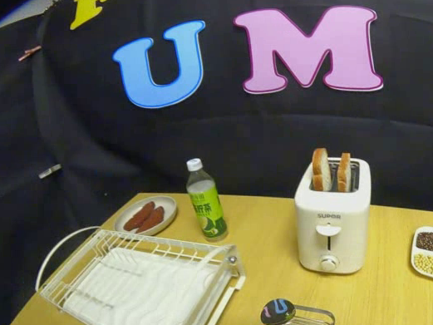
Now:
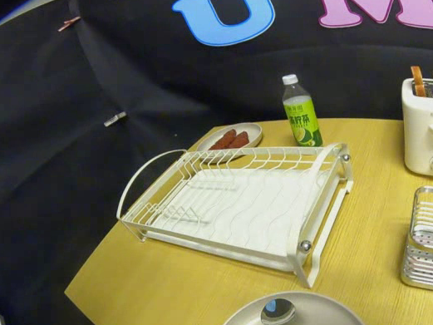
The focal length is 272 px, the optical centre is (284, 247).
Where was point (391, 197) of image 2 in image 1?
[279, 294]
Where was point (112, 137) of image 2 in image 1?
[45, 191]
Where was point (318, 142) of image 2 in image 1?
[221, 230]
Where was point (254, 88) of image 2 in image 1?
[177, 155]
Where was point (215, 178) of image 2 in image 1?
[126, 259]
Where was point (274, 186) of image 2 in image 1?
[171, 275]
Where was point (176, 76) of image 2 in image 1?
[109, 135]
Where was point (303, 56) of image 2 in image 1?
[224, 125]
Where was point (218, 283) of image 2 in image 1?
out of view
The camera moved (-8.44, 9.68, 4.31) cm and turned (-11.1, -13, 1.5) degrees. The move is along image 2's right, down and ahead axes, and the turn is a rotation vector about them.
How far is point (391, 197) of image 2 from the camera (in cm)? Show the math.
In image 1: (279, 294)
Lens distortion: too large to triangulate
Depth ≈ 41.8 cm
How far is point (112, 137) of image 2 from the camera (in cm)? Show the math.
In image 1: (45, 191)
Lens distortion: too large to triangulate
Depth ≈ 82.4 cm
